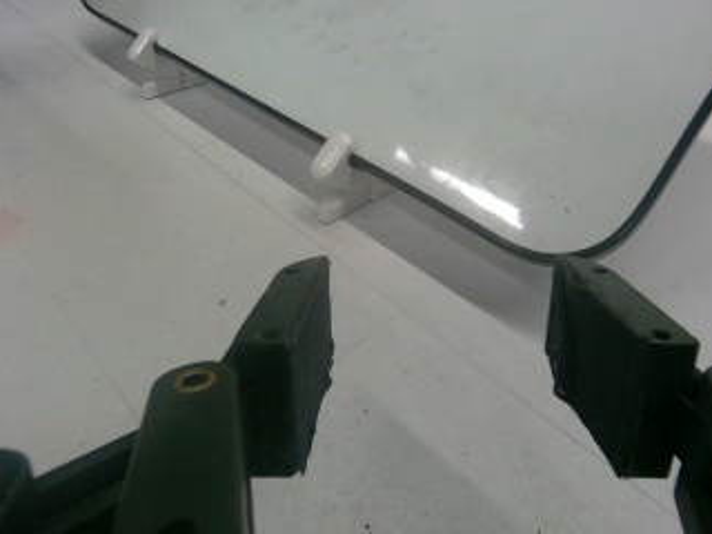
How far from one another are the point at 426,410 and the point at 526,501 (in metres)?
0.04

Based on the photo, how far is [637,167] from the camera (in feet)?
0.49

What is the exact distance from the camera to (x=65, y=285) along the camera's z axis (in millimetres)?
201

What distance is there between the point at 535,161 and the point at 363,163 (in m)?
0.07

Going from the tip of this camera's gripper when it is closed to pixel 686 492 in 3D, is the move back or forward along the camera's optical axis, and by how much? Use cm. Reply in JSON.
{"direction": "back", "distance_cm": 4.7}

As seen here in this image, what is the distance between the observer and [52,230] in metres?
0.23

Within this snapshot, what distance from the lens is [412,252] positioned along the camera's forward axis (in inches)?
8.21

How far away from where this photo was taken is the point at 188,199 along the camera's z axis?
0.24 m

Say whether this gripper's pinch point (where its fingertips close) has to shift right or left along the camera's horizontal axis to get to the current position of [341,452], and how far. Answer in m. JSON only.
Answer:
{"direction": "left", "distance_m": 0.023}

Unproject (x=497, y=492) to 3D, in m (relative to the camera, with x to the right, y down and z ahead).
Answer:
(0.041, 0.065, 0.136)

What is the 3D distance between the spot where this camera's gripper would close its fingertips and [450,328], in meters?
0.07

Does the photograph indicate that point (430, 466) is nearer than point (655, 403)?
No

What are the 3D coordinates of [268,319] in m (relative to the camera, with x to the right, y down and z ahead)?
(-0.013, 0.008, 0.076)

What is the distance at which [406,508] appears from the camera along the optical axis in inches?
5.32

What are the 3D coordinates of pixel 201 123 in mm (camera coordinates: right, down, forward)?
(-89, -84, 290)

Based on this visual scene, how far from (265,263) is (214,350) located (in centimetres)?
4.5

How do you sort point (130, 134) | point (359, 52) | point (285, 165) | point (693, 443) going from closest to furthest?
1. point (693, 443)
2. point (359, 52)
3. point (285, 165)
4. point (130, 134)

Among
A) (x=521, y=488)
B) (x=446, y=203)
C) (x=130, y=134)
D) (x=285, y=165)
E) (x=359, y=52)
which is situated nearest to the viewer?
(x=521, y=488)

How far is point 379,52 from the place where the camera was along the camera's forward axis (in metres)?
0.21

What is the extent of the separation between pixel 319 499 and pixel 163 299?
3.95 inches

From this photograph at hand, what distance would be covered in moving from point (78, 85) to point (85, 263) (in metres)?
0.18

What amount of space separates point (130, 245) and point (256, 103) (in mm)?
91

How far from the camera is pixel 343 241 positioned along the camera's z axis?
0.704 feet

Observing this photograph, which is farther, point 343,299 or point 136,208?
point 136,208

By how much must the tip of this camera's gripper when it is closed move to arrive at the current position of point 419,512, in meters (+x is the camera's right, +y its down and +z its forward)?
(-0.001, 0.062, 0.023)

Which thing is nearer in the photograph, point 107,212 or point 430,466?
point 430,466

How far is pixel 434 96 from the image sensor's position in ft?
0.63
